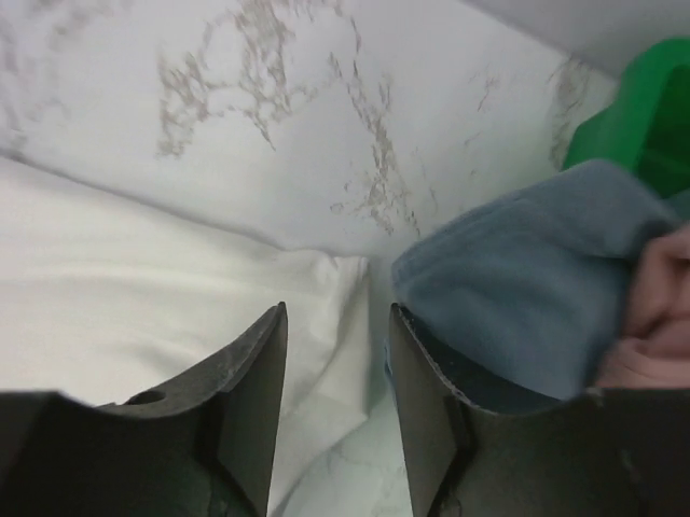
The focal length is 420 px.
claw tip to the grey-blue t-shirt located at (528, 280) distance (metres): 0.06
